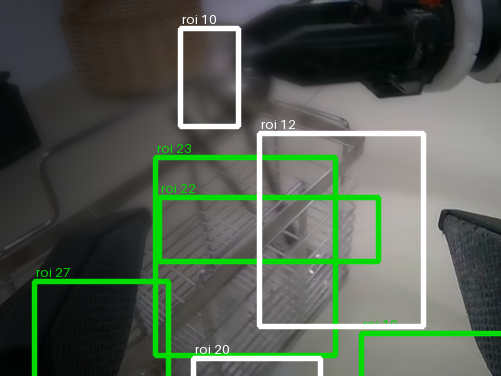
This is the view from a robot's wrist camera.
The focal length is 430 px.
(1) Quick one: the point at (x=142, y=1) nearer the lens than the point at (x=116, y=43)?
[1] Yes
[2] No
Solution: [2]
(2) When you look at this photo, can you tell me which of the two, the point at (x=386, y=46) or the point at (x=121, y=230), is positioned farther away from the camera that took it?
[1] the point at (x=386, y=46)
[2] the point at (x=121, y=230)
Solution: [1]
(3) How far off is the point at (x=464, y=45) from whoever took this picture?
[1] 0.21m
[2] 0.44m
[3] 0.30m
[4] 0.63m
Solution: [1]
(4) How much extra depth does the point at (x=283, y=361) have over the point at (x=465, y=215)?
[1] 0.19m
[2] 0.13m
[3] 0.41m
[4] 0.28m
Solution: [1]
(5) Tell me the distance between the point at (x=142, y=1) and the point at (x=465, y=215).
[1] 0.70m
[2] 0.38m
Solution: [1]
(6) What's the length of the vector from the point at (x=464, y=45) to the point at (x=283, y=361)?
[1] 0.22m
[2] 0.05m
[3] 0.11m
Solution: [1]
